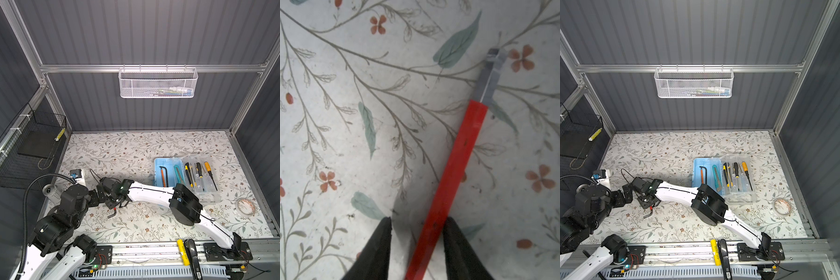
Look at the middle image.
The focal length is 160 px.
Question: From the wrist camera view, is the red-sleeved hex key at pixel (x=459, y=158) on the gripper's left side? (Y/N)
Answer: N

Question: Depth estimate for the red-sleeved hex key at pixel (x=459, y=158), please.
Answer: 9 centimeters

